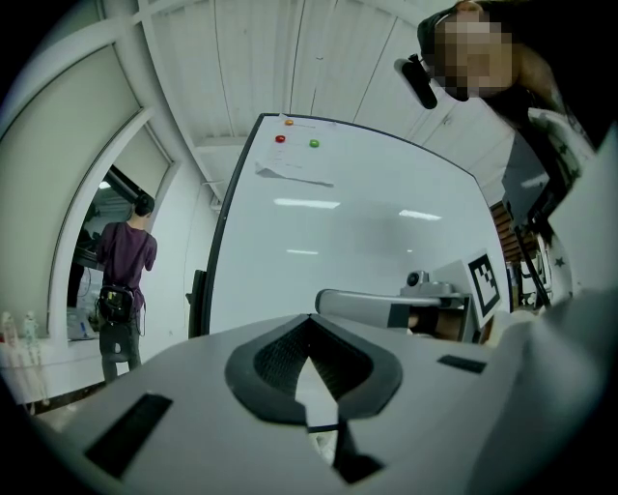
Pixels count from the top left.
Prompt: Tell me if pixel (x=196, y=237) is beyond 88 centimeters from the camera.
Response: Yes

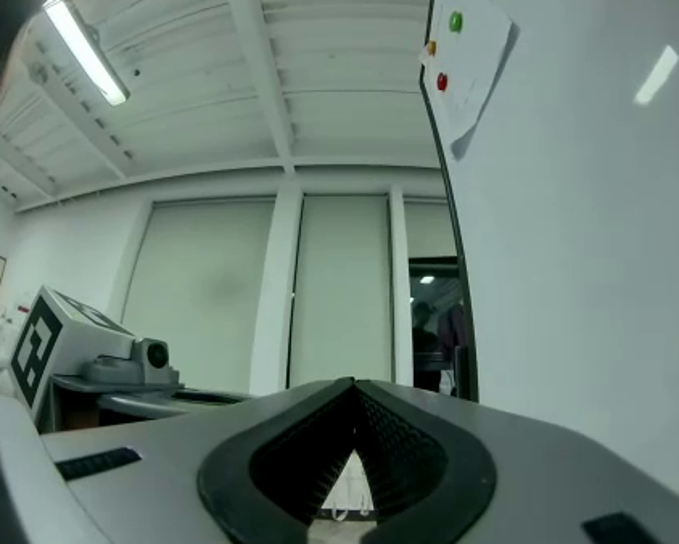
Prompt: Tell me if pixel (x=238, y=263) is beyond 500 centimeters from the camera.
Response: No

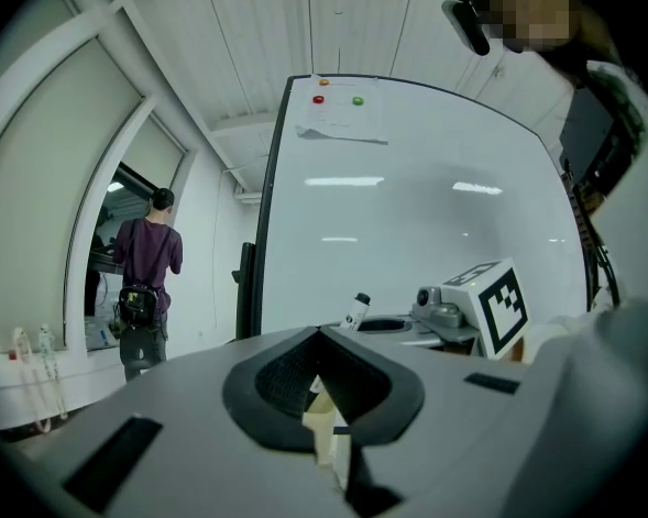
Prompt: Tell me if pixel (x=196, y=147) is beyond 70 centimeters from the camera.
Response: Yes

